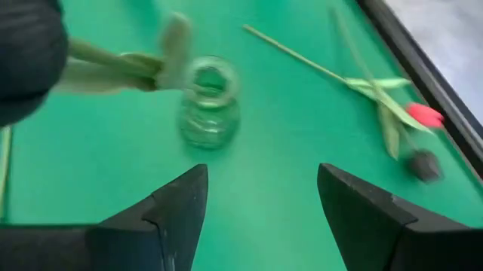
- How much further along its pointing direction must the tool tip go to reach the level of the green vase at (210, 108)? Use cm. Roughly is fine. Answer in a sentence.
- The along-axis distance from the fingertips to the green vase at (210, 108) works out to 14 cm.
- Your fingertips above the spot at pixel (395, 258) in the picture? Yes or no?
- Yes.
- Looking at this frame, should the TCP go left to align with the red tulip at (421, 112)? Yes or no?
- no
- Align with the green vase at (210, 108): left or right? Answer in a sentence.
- Aligning the TCP with the green vase at (210, 108) requires a shift to the left.
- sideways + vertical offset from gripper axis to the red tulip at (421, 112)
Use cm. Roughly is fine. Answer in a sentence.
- To line the gripper up with the red tulip at (421, 112) in its own frame, it should move 26 cm right and 4 cm down.
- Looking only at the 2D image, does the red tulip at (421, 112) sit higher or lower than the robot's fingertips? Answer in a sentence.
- The red tulip at (421, 112) is higher in the 2D image.
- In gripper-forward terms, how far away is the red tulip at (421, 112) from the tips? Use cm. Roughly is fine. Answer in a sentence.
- Depth-wise, along the approach, the red tulip at (421, 112) lies in front of the fingers by 25 cm.
